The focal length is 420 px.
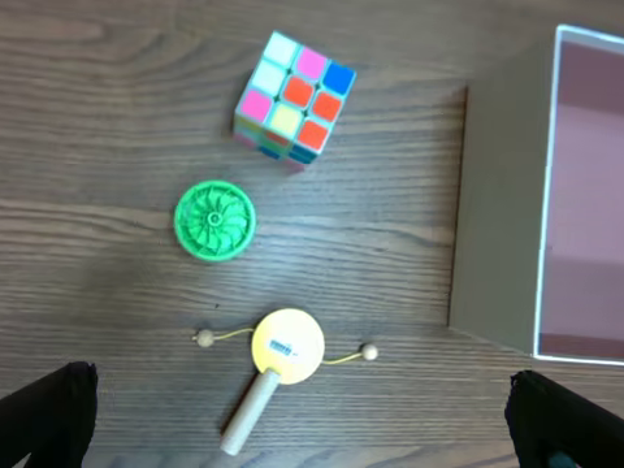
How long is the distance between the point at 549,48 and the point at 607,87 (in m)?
0.101

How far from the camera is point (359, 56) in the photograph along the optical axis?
0.315 m

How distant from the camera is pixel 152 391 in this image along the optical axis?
0.903 feet

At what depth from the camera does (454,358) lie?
0.322 metres

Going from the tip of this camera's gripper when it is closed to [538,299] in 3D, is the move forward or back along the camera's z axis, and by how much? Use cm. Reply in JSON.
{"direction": "forward", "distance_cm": 13.7}

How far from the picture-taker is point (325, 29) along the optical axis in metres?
0.311

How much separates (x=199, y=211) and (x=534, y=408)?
219 millimetres

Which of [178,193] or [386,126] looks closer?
[178,193]

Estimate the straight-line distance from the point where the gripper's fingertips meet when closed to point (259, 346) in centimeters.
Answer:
19.3

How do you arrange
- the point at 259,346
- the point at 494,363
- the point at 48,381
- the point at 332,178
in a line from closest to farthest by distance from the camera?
the point at 48,381
the point at 259,346
the point at 332,178
the point at 494,363

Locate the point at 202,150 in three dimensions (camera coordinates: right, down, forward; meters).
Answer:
(-0.075, -0.058, 0.288)

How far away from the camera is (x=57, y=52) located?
0.271 m

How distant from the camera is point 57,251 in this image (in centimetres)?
26.6

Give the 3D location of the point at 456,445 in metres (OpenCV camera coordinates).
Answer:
(0.110, 0.160, 0.320)

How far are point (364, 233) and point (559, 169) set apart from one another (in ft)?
0.576

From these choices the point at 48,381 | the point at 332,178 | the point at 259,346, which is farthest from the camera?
the point at 332,178

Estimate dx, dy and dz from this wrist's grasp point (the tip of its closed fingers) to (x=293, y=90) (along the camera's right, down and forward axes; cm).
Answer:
(-0.8, -11.7, 15.0)

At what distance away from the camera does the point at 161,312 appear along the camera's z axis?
0.279 m

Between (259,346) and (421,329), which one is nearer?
(259,346)

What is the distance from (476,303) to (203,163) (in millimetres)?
209

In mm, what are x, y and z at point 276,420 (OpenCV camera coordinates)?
(-25, 130, 292)

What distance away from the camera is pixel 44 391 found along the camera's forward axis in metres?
0.076

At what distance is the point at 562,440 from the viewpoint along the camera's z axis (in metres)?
0.077

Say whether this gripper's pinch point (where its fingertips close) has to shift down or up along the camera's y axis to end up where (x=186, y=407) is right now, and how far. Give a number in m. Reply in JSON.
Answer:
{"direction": "down", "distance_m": 0.082}

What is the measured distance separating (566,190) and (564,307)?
9.5 cm

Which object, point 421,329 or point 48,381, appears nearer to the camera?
point 48,381

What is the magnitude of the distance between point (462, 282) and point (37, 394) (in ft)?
0.930
